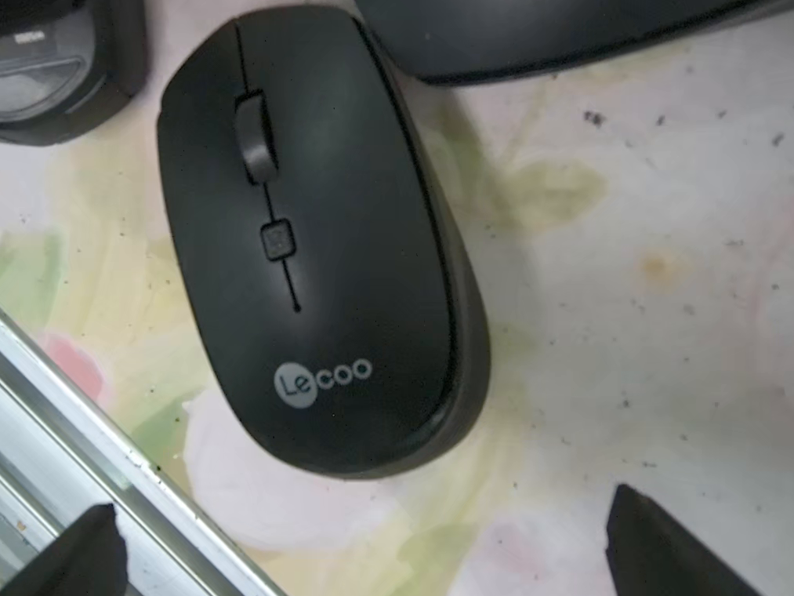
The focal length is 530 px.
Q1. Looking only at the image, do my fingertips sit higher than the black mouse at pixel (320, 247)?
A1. no

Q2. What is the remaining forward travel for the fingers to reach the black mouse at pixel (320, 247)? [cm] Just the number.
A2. 2.5

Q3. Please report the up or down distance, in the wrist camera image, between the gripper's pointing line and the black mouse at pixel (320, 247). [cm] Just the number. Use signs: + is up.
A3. 4.1

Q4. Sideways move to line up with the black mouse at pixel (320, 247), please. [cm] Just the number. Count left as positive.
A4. 0.9

